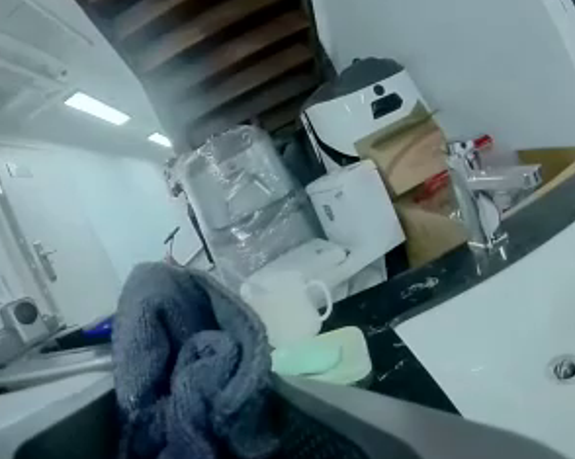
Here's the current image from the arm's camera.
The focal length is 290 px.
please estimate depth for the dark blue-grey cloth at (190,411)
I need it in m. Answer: Close to 0.070 meters.
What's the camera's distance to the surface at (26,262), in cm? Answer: Its depth is about 153.9 centimeters.
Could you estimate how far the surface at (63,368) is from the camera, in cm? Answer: 10.5 centimeters.
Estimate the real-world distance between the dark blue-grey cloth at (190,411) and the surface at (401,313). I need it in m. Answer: I'd say 0.376 meters.
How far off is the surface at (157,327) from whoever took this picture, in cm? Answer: Maybe 7.7 centimeters.
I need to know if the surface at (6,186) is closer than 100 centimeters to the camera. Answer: No.
